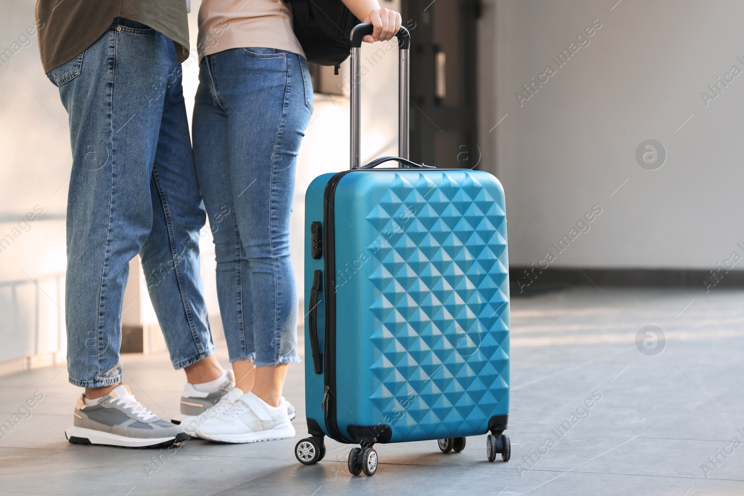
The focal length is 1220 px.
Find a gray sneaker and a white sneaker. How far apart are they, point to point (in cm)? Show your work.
Gray sneaker: pixel (121, 423), depth ≈ 294.3 cm
White sneaker: pixel (249, 422), depth ≈ 298.1 cm
Offset across the image ≈ 30.4 cm
Depth offset = 298.1 - 294.3 = 3.8 cm
Straight-line distance = √(offset across the image² + depth offset²) = √(30.4² + 3.8²) = 30.6 cm
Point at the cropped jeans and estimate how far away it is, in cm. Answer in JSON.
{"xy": [130, 199], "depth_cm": 293.5}
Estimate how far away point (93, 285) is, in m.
2.904
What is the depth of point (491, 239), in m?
2.732
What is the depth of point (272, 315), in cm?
298.1
